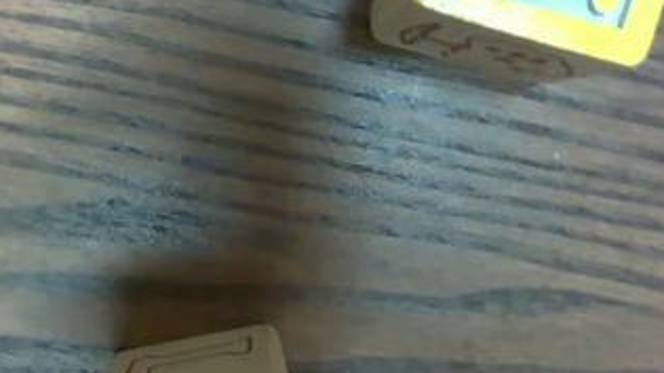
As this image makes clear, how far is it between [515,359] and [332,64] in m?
0.059

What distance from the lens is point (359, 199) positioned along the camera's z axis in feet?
0.378

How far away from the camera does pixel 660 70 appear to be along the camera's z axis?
119 mm

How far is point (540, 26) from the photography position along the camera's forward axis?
8.5cm

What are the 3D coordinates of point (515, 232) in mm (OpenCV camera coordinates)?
(30, 8, 118)

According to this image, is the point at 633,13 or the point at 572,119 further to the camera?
the point at 572,119

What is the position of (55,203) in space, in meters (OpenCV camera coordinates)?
(-0.047, 0.003, 0.110)

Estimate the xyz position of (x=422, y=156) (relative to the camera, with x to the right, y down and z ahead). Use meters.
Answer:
(0.014, -0.005, 0.116)

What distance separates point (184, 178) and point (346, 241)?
0.029 metres

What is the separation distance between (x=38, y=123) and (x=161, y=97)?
0.069 feet

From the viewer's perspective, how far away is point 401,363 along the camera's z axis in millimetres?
118

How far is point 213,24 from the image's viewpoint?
0.364 ft

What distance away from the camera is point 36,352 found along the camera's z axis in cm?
11.2

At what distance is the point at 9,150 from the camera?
109mm

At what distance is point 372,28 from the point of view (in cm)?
11.4

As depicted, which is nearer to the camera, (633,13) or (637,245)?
(633,13)

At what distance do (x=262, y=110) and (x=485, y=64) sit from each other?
0.115 feet

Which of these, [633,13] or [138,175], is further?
[138,175]

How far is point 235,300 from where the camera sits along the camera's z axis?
114 millimetres

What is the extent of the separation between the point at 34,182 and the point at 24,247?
1.1 centimetres
